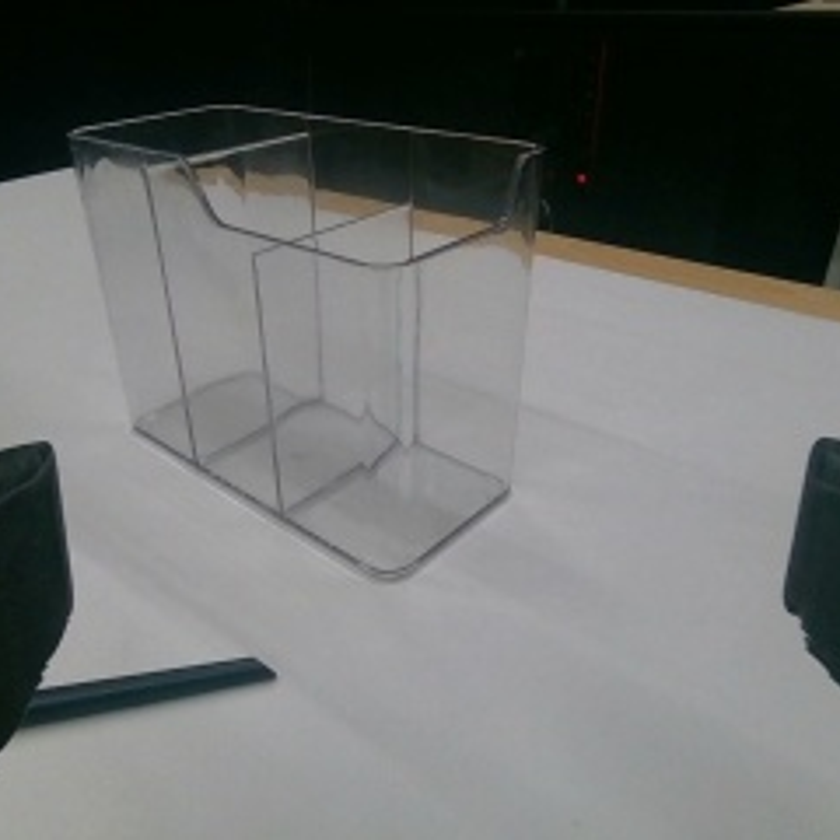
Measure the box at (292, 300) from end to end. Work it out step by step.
Real span ≈ 12.3 cm
Edge pixels: (273, 513), (309, 115)
Span in pixels = √((309 - 273)² + (513 - 115)²) = 400 px
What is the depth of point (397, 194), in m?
0.221
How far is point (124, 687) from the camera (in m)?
0.169
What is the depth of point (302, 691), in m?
0.172
